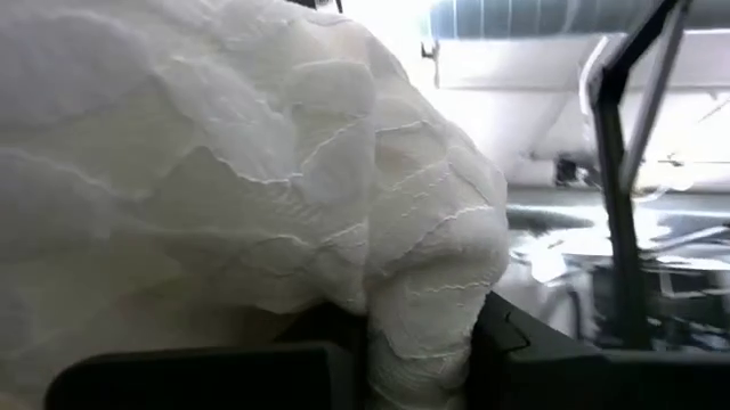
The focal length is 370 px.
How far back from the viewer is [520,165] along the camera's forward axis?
4.064 metres

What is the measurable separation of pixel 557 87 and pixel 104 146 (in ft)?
11.082

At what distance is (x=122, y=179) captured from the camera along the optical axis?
0.209 ft

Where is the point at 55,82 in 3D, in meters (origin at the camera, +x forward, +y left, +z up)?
(0.064, 0.054, 0.022)

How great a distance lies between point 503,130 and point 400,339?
3746 millimetres

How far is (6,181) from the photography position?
0.062 meters

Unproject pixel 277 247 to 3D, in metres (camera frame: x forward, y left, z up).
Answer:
(0.064, 0.016, -0.007)

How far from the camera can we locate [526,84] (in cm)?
291.3

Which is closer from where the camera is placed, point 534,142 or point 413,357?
point 413,357

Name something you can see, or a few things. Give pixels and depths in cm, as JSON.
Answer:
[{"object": "white cloth", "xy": [421, 341], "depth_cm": 6.5}]

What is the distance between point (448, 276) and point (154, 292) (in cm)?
5.4

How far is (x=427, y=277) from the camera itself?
0.220ft

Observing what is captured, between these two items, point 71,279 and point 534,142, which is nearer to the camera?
point 71,279

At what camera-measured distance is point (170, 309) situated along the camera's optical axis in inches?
2.70

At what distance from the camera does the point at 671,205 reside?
12.335ft

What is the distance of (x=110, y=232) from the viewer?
0.064 metres
